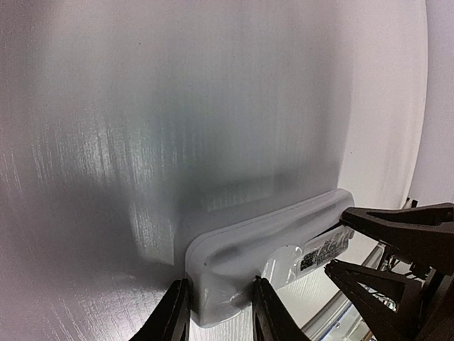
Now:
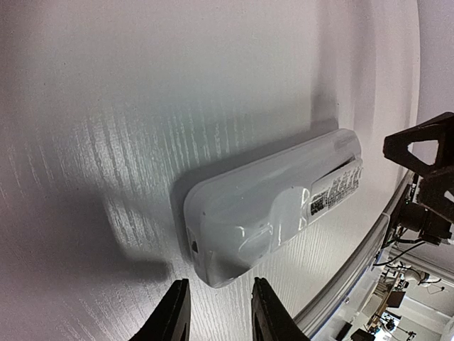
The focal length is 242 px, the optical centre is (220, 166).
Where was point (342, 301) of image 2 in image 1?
[333, 326]
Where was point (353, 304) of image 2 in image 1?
[342, 330]
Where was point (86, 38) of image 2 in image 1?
[170, 100]
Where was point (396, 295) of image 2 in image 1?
hidden
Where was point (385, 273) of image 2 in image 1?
hidden
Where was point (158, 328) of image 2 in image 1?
on the gripper
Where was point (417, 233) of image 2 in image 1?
[409, 265]
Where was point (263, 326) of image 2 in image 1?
on the gripper
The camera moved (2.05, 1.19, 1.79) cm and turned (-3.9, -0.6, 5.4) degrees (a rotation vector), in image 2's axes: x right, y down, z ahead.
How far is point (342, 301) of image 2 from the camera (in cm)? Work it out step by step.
Match in image 1: (333, 326)
Lens distortion: too large to triangulate
Depth ~ 30.3 cm
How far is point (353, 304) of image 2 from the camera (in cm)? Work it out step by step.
Match in image 1: (342, 330)
Lens distortion: too large to triangulate
Depth ~ 46.7 cm
